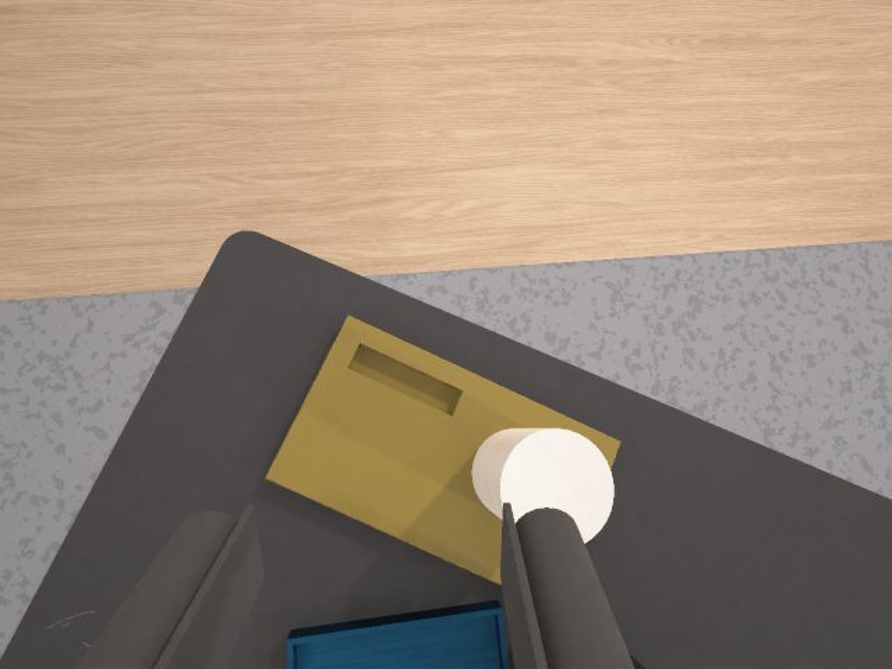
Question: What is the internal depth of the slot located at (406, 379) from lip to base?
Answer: 0.3 in

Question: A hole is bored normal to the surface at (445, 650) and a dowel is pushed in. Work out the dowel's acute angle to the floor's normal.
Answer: 0 deg

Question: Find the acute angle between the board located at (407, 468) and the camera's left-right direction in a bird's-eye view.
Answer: 24 deg

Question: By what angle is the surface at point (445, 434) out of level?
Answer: 0 deg

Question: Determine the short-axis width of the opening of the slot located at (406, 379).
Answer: 0.5 in

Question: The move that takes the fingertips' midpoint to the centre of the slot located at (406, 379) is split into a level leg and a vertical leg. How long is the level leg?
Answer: 1.6 in

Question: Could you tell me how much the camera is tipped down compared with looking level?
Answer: 78 deg

